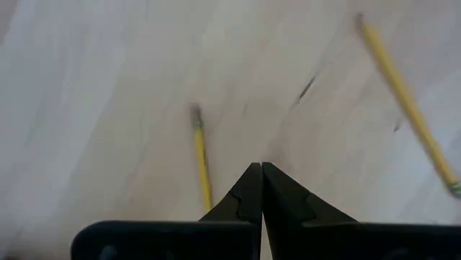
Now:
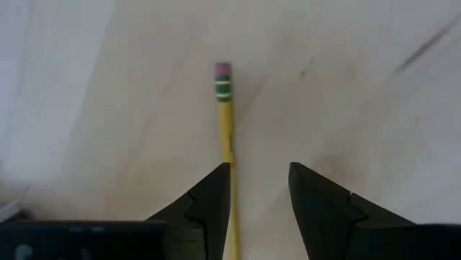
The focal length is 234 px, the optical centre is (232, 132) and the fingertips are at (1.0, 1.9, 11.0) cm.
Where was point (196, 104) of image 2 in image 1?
[177, 134]
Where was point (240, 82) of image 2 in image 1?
[206, 116]
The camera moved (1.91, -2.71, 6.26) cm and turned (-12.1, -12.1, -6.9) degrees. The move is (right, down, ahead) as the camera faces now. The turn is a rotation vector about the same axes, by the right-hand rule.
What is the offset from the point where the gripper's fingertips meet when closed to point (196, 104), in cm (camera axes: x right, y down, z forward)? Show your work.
Match in image 1: (177, 134)
Lens distortion: small
Corrected for the turn = (177, 134) rotated by (12.1, 12.1, 6.9) degrees = (230, 81)
Disparity in x = 230 − 196 = 34 px
Pixels from centre = 230 − 232 = -2 px
Depth = (focal length × move right − pixels from centre × move ahead) / disparity = (234 × 1.91 − (-2) × 6.26) / 34 = (446.94 − (-12.52)) / 34 = 459.46 / 34 = 13.5 cm
Right of the camera = (x − centre x) × depth / focal length = (196 − 232) × 13.5 / 234 = -2.1 cm
Down from the camera = (y − centre y) × depth / focal length = (104 − 132) × 13.5 / 234 = -1.6 cm
Offset = (right, down, depth) − fingertips = (-2.1, -1.6, 13.5) − (1.0, 1.9, 11.0) = (-3.1, -3.5, 2.5) cm
Between the fingers? no
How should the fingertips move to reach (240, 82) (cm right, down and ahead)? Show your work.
Match in image 1: (206, 116)
Lens distortion: small
Corrected for the turn = (206, 116) rotated by (12.1, 12.1, 6.9) degrees = (261, 65)
Disparity in x = 261 − 240 = 21 px
Pixels from centre = 261 − 232 = 29 px
Depth = (focal length × move right − pixels from centre × move ahead) / disparity = (234 × 1.91 − 29 × 6.26) / 21 = (446.94 − 181.54) / 21 = 265.4 / 21 = 12.6 cm
Right of the camera = (x − centre x) × depth / focal length = (240 − 232) × 12.6 / 234 = 0.4 cm
Down from the camera = (y − centre y) × depth / focal length = (82 − 132) × 12.6 / 234 = -2.7 cm
Offset = (right, down, depth) − fingertips = (0.4, -2.7, 12.6) − (1.0, 1.9, 11.0) = (-0.6, -4.6, 1.6) cm
Between the fingers? no
